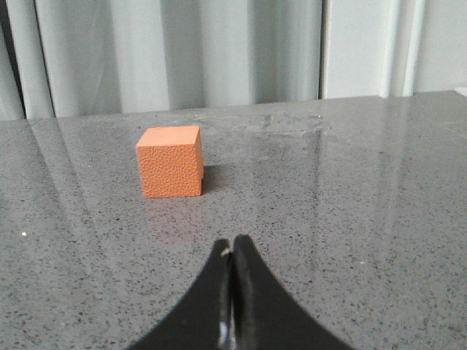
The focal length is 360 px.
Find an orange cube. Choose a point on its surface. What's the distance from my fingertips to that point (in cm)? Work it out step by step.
Where the fingertips would meet: at (240, 265), depth ≈ 11.7 cm
Orange cube: at (169, 151), depth ≈ 36.0 cm
Ahead = object depth - fingertip depth = 36.0 - 11.7 = 24.3 cm
Right of the fingertips ≈ -6.5 cm
Down from the fingertips ≈ -4.7 cm
Straight-line distance = √(ahead² + right² + down²) = √(24.3² + (-6.5)² + (-4.7)²) = 25.6 cm
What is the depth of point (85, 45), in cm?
67.4
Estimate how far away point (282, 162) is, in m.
0.46
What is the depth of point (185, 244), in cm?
30.3
